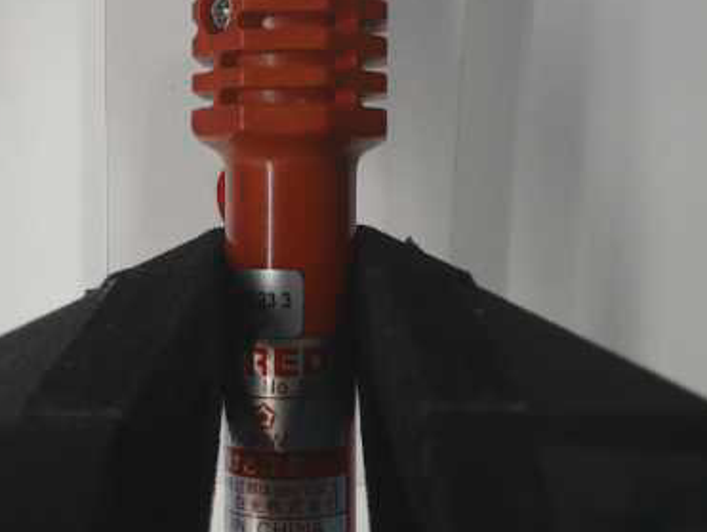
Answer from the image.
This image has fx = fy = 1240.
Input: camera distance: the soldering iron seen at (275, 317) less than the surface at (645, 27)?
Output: yes
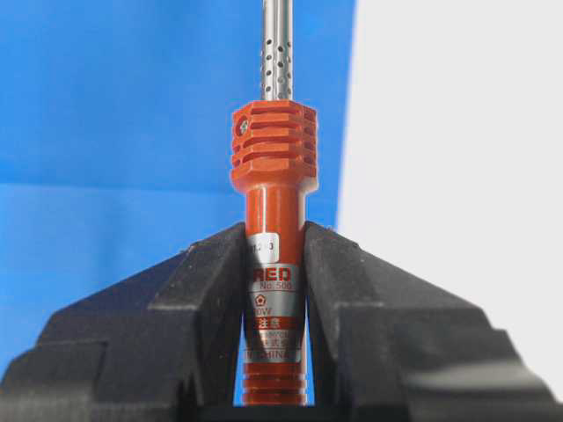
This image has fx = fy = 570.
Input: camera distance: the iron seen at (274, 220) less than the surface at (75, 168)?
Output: yes
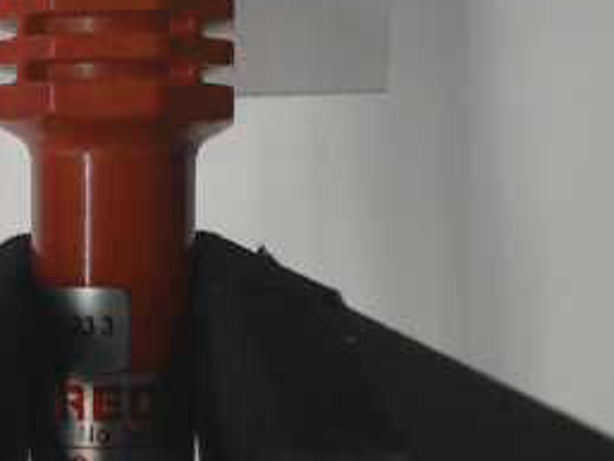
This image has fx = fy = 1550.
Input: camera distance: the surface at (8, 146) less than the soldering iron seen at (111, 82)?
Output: no
